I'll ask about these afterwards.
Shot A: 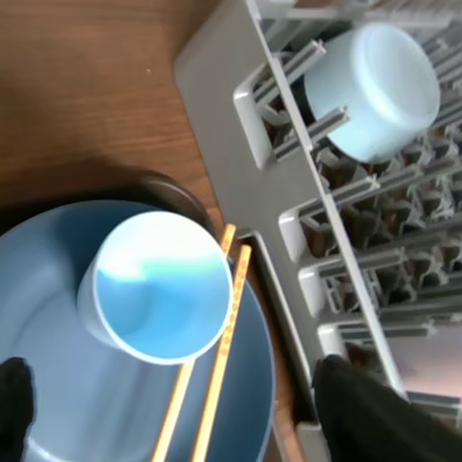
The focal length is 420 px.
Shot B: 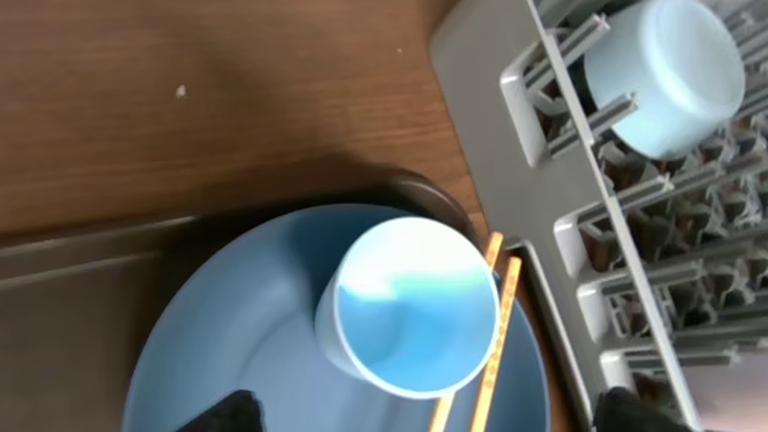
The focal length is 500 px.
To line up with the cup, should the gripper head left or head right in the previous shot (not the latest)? Right.
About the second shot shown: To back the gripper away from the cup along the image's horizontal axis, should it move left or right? Left.
